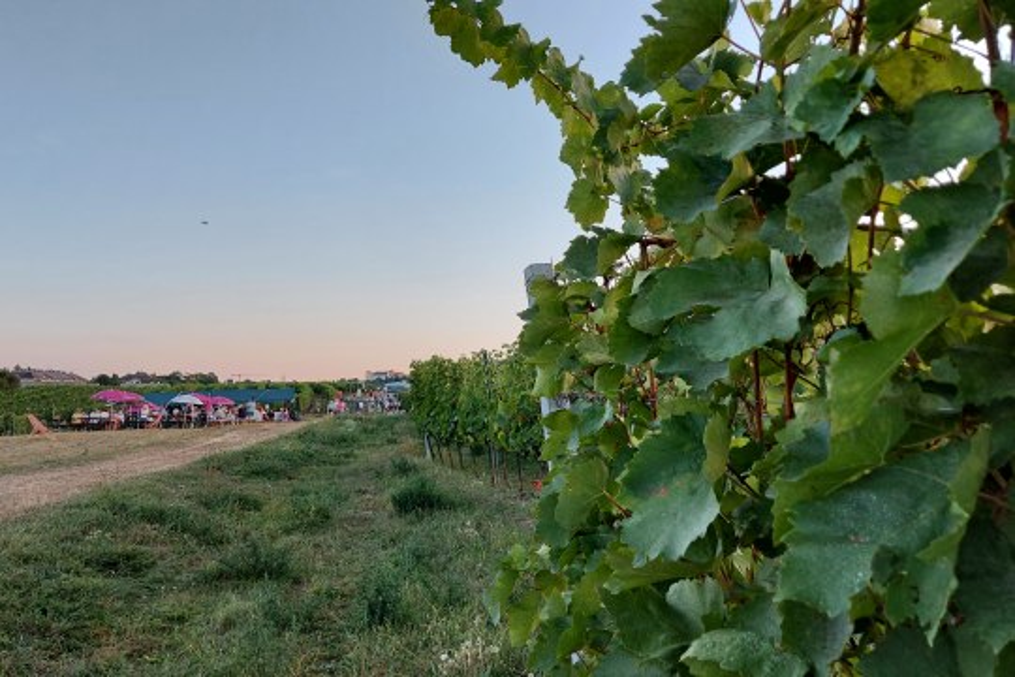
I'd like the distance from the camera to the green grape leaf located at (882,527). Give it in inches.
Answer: 24.7 inches
